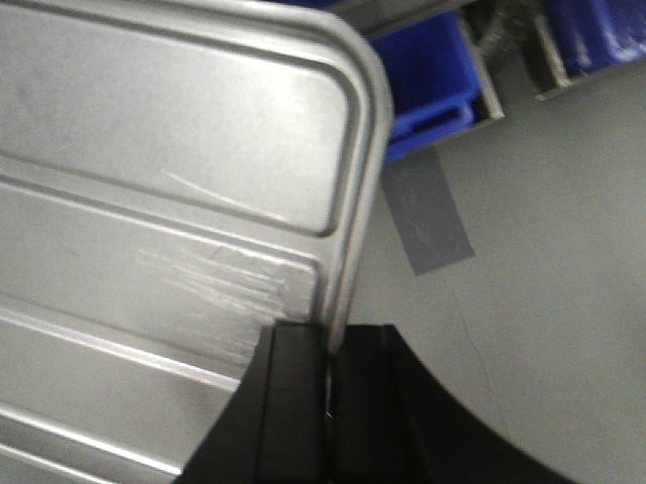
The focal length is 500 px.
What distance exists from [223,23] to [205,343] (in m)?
0.079

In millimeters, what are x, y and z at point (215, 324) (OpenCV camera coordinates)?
(-27, 25, 126)

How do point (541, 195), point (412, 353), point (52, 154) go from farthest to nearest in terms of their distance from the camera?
point (541, 195) > point (52, 154) > point (412, 353)

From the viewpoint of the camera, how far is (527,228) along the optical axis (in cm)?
93.0

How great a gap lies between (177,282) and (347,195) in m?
0.048

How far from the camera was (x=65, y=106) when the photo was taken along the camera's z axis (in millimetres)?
130

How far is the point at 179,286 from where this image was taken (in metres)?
0.126

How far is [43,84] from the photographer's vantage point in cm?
13.0

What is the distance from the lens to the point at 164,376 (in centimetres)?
13.5

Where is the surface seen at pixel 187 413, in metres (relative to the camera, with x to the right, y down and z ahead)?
(-0.037, 0.052, 0.138)

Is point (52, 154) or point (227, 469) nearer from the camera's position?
point (227, 469)

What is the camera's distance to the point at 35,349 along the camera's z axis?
0.145 meters

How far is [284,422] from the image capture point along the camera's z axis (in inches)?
3.09

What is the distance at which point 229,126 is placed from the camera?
119 millimetres

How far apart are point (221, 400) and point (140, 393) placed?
2.4 cm

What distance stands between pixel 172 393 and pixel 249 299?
0.039m

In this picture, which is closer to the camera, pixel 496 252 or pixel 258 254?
pixel 258 254

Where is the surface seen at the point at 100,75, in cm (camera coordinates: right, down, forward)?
(-5.6, -3.8, 12.7)

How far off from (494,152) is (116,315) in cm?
89.5

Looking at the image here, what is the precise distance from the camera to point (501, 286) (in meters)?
0.932

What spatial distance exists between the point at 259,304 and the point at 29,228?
2.74 inches

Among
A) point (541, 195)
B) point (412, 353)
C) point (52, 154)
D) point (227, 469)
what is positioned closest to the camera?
point (227, 469)

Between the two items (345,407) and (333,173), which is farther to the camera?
(333,173)
